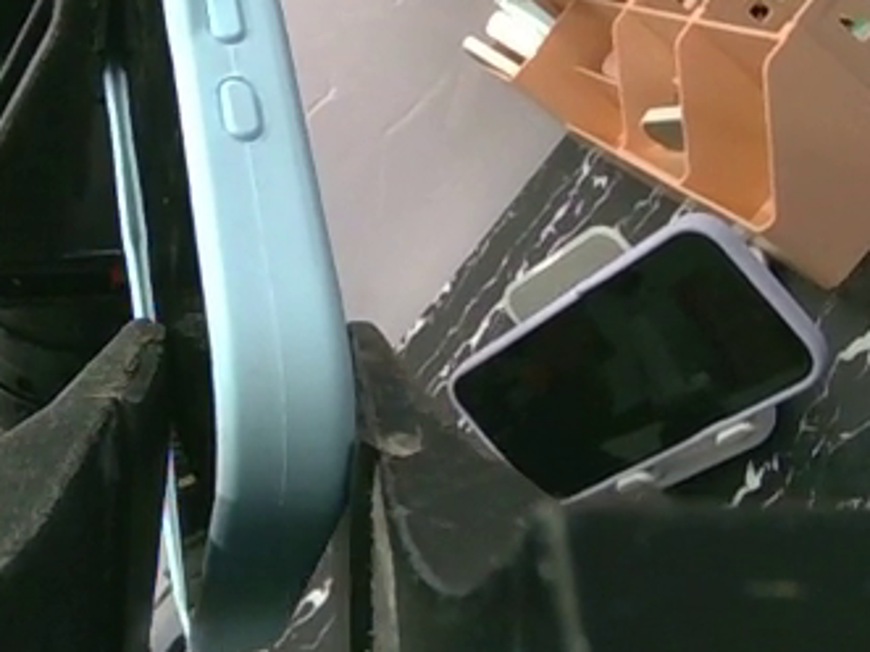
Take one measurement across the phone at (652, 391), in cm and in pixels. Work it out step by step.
Actual size ≈ 9.1 cm
Opposite edges: (580, 285), (706, 470)
Size in the image = √((706 − 580)² + (470 − 285)²) = 224 px
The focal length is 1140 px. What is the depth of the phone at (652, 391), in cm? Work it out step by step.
Depth = focal length × actual size / size in the image = 1140 × 9.1 / 224 = 46.3 cm
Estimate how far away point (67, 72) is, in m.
0.199
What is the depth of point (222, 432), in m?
0.106
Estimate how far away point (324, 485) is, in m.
0.106
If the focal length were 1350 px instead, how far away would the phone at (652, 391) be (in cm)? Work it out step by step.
Depth = focal length × actual size / size in the image = 1350 × 9.1 / 224 = 54.8 cm
